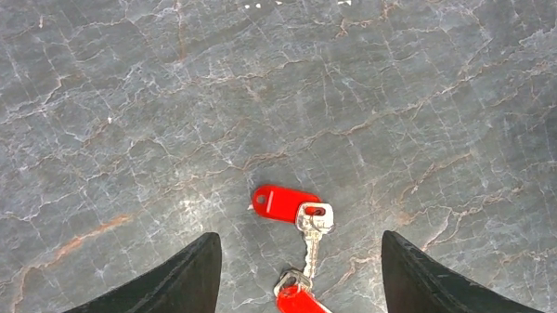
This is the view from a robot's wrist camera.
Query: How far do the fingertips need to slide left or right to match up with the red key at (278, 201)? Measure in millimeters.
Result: 16 to the left
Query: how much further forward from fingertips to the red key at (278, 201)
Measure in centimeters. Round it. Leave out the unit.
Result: 9
